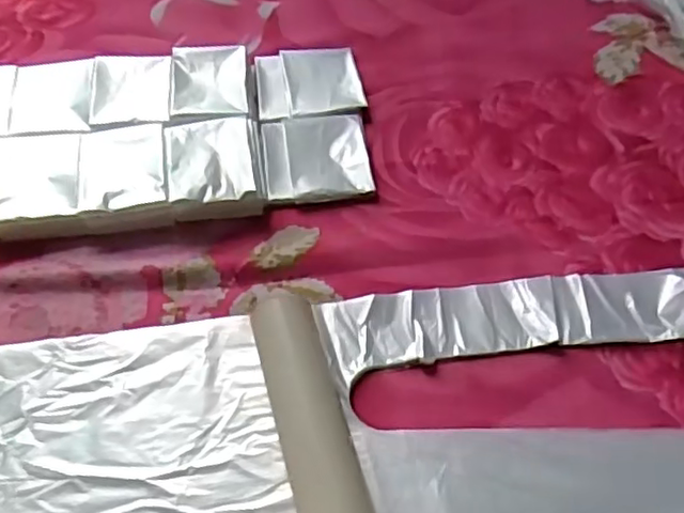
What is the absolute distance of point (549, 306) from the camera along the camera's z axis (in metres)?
0.447

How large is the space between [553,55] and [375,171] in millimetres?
208

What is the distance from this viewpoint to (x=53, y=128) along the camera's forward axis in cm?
53.4

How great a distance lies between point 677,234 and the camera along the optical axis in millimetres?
484

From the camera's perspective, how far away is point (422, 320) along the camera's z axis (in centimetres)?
44.7

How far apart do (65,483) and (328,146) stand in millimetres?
295

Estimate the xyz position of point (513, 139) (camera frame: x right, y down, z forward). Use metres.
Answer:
(0.136, -0.093, 0.545)

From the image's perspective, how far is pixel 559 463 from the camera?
0.386 metres

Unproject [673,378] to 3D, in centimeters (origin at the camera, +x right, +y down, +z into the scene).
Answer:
(20.3, 7.5, 42.1)

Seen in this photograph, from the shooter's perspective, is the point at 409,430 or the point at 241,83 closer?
the point at 409,430

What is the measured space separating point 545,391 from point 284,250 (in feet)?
0.646

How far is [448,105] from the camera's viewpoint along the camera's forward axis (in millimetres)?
567

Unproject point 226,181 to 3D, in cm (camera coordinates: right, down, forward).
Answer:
(-8.3, -5.4, 49.6)

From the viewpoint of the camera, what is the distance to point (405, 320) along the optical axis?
0.448 metres

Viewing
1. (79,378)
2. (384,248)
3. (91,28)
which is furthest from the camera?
(91,28)

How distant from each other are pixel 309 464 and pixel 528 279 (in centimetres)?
19.7

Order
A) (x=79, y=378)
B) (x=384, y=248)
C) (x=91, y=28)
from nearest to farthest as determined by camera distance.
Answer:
1. (x=79, y=378)
2. (x=384, y=248)
3. (x=91, y=28)

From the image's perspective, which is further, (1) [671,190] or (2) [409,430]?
(1) [671,190]

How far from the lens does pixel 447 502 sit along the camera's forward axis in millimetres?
379

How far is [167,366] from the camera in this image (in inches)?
17.12

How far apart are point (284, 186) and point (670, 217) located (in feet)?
0.919

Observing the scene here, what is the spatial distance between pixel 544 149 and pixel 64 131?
37.2cm
